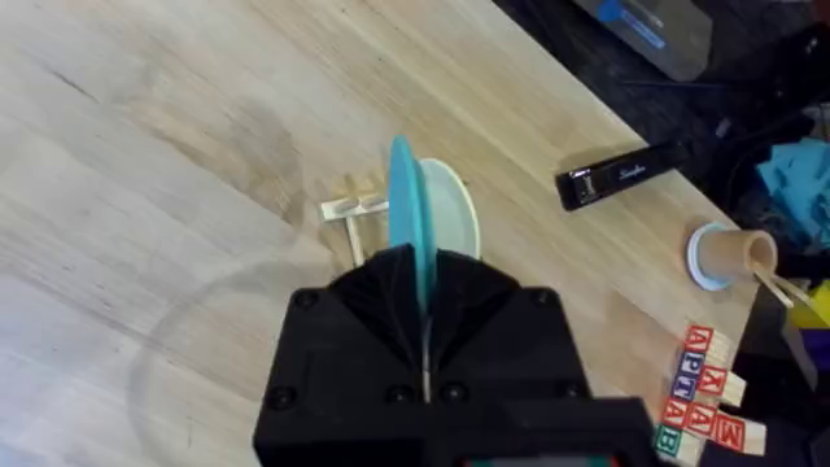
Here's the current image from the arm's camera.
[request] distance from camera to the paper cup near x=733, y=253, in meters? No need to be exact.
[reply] It's roughly 0.53 m from the lens.
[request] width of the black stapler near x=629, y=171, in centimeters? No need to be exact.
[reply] Just about 3 cm.
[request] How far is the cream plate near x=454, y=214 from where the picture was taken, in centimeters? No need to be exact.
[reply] I'd say 36 cm.
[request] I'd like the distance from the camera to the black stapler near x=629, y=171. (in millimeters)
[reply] About 477 mm from the camera.
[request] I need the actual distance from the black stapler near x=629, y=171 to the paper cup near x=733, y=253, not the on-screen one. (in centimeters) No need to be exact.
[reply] Somewhere around 17 cm.
